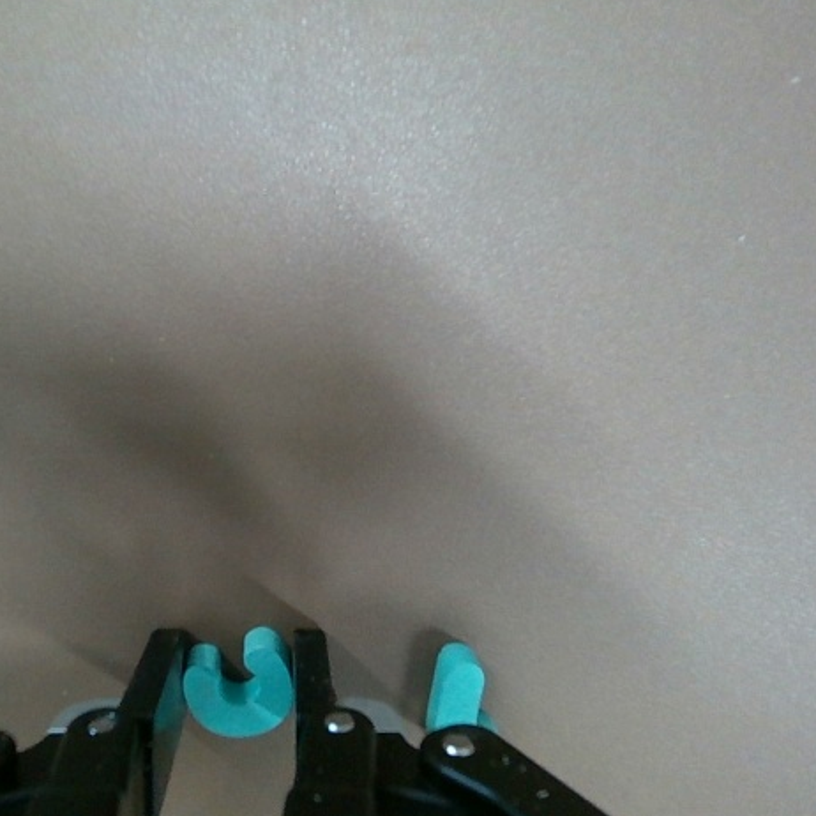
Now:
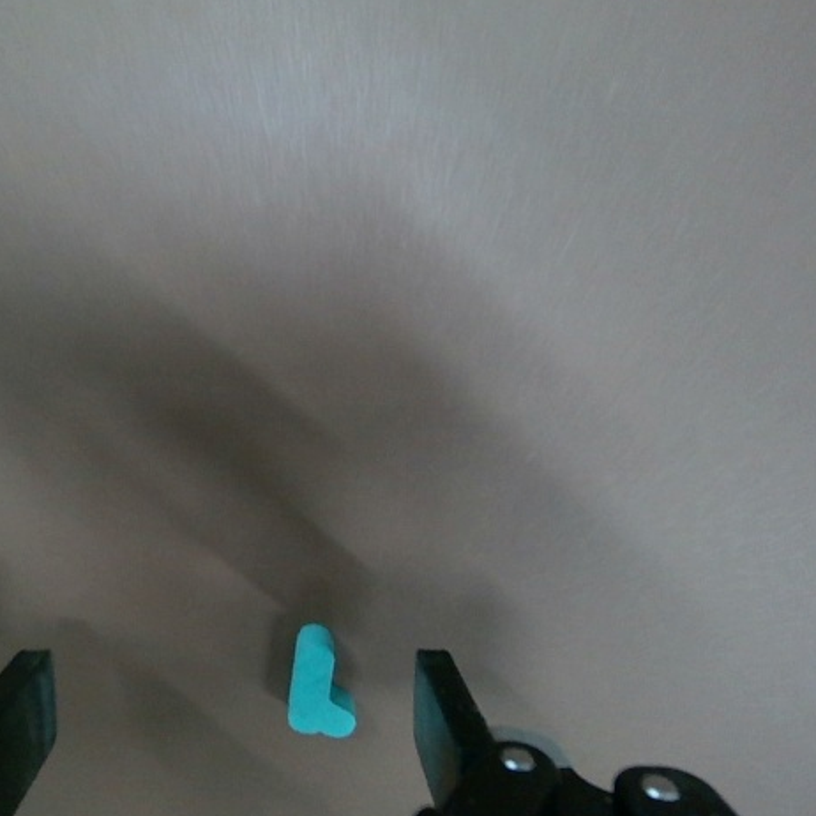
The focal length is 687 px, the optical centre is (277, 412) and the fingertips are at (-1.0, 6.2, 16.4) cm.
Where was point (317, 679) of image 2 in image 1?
[464, 701]
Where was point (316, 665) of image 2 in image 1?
[465, 687]
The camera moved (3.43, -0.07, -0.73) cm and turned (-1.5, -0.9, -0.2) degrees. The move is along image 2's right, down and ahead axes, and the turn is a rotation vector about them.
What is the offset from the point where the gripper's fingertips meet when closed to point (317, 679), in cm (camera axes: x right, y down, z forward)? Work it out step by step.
Same point in image 1: (464, 701)
Lens distortion: small
Corrected for the turn = (464, 701) rotated by (1.5, 0.9, 0.2) degrees = (473, 682)
Disparity in x = 473 - 317 = 156 px
Pixels from centre = 473 - 277 = 196 px
Depth = (focal length × move right - pixels from centre × move ahead) / disparity = (687 × 3.43 - 196 × (-0.73)) / 156 = (2356.41 - (-143.08)) / 156 = 2499.49 / 156 = 16.0 cm
Right of the camera = (x - centre x) × depth / focal length = (317 - 277) × 16.0 / 687 = 0.9 cm
Down from the camera = (y - centre y) × depth / focal length = (679 - 412) × 16.0 / 687 = 6.2 cm
Offset = (right, down, depth) - fingertips = (0.9, 6.2, 16.0) - (-1.0, 6.2, 16.4) = (1.9, 0.0, -0.4) cm
Would closing now pinch that exact spot? yes
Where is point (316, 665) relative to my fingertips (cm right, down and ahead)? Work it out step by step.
Same point in image 1: (465, 687)
Lens distortion: small
Corrected for the turn = (465, 687) rotated by (1.5, 0.9, 0.2) degrees = (474, 668)
Disparity in x = 474 - 316 = 158 px
Pixels from centre = 474 - 277 = 197 px
Depth = (focal length × move right - pixels from centre × move ahead) / disparity = (687 × 3.43 - 197 × (-0.73)) / 158 = (2356.41 - (-143.81)) / 158 = 2500.22 / 158 = 15.8 cm
Right of the camera = (x - centre x) × depth / focal length = (316 - 277) × 15.8 / 687 = 0.9 cm
Down from the camera = (y - centre y) × depth / focal length = (665 - 412) × 15.8 / 687 = 5.8 cm
Offset = (right, down, depth) - fingertips = (0.9, 5.8, 15.8) - (-1.0, 6.2, 16.4) = (1.9, -0.4, -0.6) cm
Would closing now pinch that exact spot? yes
